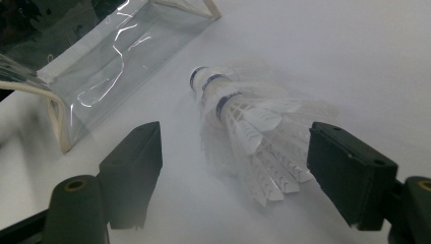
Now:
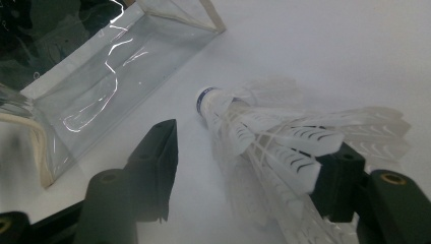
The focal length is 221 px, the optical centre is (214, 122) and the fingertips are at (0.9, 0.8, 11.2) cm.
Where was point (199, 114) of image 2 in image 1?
[192, 89]
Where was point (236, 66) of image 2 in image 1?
[227, 49]
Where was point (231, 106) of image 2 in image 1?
[215, 82]
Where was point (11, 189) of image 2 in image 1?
[34, 155]
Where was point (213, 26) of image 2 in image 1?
[210, 14]
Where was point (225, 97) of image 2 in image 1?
[211, 74]
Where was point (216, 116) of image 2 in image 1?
[203, 91]
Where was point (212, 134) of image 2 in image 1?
[200, 106]
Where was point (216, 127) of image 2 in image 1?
[203, 100]
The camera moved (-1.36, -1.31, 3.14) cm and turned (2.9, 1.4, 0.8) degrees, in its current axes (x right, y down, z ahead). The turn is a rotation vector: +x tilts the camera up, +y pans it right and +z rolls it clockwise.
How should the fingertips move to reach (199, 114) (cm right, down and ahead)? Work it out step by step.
Same point in image 1: (192, 89)
Lens distortion: small
With the camera's turn undone = (192, 89) rotated by (-2.9, -1.4, -0.8) degrees = (186, 101)
Parallax in x = 186 - 199 = -13 px
Pixels from centre = 186 - 214 = -28 px
Depth = (focal length × move right - pixels from centre × move ahead) / parallax = (221 × (-1.36) - (-28) × 3.14) / (-13) = (-300.56 - (-87.92)) / (-13) = -212.64 / (-13) = 16.4 cm
Right of the camera = (x - centre x) × depth / focal length = (199 - 214) × 16.4 / 221 = -1.1 cm
Down from the camera = (y - centre y) × depth / focal length = (114 - 122) × 16.4 / 221 = -0.6 cm
Offset = (right, down, depth) - fingertips = (-1.1, -0.6, 16.4) - (0.9, 0.8, 11.2) = (-2.0, -1.4, 5.2) cm
Would the fingertips close on that exact spot? no
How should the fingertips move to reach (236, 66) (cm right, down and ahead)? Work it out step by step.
Same point in image 1: (227, 49)
Lens distortion: small
With the camera's turn undone = (227, 49) rotated by (-2.9, -1.4, -0.8) degrees = (221, 61)
Parallax in x = 221 - 236 = -15 px
Pixels from centre = 221 - 214 = 7 px
Depth = (focal length × move right - pixels from centre × move ahead) / parallax = (221 × (-1.36) - 7 × 3.14) / (-15) = (-300.56 - 21.98) / (-15) = -322.54 / (-15) = 21.5 cm
Right of the camera = (x - centre x) × depth / focal length = (236 - 214) × 21.5 / 221 = 2.1 cm
Down from the camera = (y - centre y) × depth / focal length = (66 - 122) × 21.5 / 221 = -5.4 cm
Offset = (right, down, depth) - fingertips = (2.1, -5.4, 21.5) - (0.9, 0.8, 11.2) = (1.2, -6.2, 10.3) cm
Would the fingertips close on that exact spot? no
